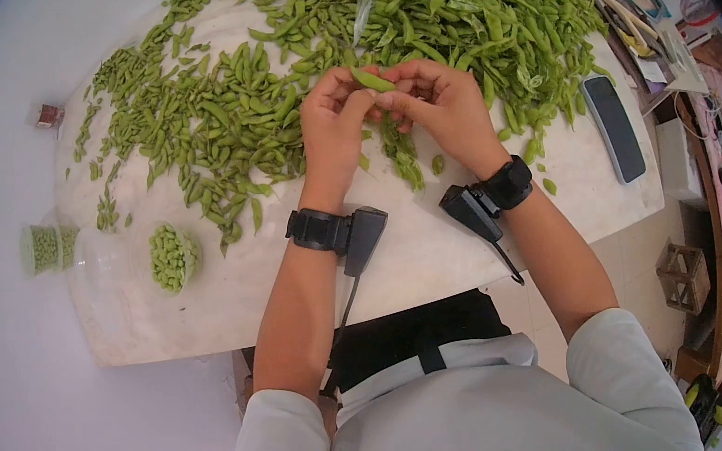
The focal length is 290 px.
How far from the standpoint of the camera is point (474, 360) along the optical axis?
34.3cm

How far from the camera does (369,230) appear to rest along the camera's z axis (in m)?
0.28

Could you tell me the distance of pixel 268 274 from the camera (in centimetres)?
33.3

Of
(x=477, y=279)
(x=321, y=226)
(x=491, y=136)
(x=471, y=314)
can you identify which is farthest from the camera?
(x=471, y=314)

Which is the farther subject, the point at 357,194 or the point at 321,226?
the point at 357,194

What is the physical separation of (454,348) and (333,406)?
12.30 inches

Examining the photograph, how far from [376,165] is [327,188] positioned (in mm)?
80

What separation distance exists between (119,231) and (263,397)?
381 millimetres

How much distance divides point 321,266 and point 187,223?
21.4 centimetres

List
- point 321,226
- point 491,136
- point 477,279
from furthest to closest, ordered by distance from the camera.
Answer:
point 477,279 > point 321,226 > point 491,136

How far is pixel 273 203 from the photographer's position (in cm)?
33.0

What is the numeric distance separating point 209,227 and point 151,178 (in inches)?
5.71

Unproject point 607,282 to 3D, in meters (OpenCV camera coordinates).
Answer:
(0.285, 0.056, 0.233)

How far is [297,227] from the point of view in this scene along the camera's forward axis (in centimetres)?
26.2

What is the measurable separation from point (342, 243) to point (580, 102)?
375 mm

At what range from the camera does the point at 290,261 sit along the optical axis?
271 mm

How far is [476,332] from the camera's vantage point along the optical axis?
403 millimetres

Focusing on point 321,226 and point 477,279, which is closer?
point 321,226

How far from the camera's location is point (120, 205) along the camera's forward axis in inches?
14.29

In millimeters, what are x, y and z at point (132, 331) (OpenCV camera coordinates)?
(-411, 180, 366)

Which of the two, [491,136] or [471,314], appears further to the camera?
[471,314]

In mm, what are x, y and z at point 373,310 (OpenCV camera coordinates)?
(14, 96, 314)

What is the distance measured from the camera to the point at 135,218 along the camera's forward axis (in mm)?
358
